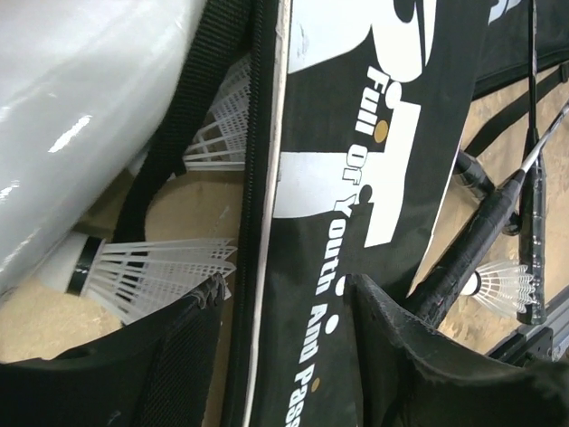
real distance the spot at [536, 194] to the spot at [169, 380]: 397 mm
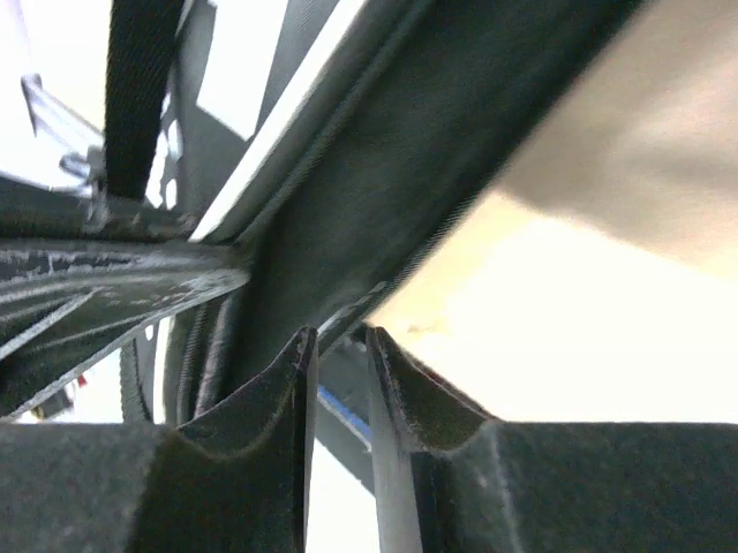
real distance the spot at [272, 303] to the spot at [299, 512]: 63 mm
